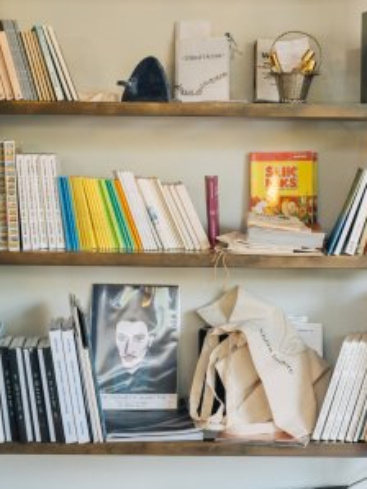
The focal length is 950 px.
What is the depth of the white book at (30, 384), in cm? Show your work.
Edges: (30, 338), (35, 441)
True span ≈ 23.9 cm
Apparent span = sqrt((35 - 30)^2 + (441 - 338)^2) = 103 px
Depth = focal length * true span / apparent span = 950 * 23.9 / 103 = 220.4 cm
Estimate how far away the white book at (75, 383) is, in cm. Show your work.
Edges: (65, 322), (84, 443)
True span ≈ 28.4 cm
Apparent span = sqrt((84 - 65)^2 + (443 - 322)^2) = 122 px
Depth = focal length * true span / apparent span = 950 * 28.4 / 122 = 221.1 cm
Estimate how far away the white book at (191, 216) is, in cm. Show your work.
Edges: (178, 182), (206, 249)
True span ≈ 17.6 cm
Apparent span = sqrt((206 - 178)^2 + (249 - 182)^2) = 73 px
Depth = focal length * true span / apparent span = 950 * 17.6 / 73 = 229.0 cm
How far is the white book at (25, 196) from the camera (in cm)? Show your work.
Edges: (21, 154), (26, 250)
True span ≈ 22.8 cm
Apparent span = sqrt((26 - 21)^2 + (250 - 154)^2) = 96 px
Depth = focal length * true span / apparent span = 950 * 22.8 / 96 = 225.6 cm
